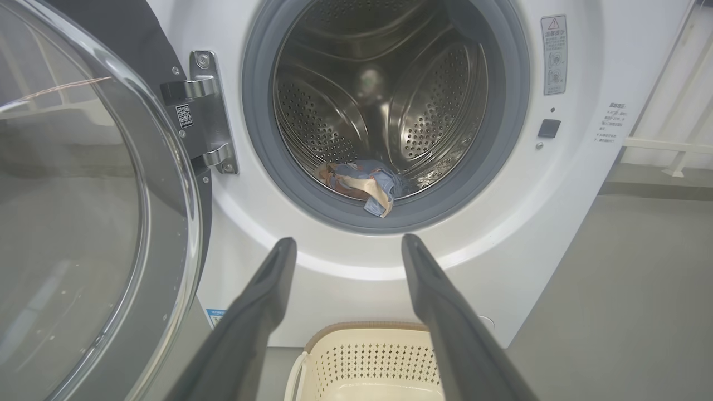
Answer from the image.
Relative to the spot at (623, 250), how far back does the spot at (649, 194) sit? 346 mm.
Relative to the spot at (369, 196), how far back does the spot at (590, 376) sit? 91 mm.
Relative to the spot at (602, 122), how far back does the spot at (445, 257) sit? 125 mm.
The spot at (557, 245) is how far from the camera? 408 mm.
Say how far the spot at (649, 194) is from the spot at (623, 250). 643 mm.
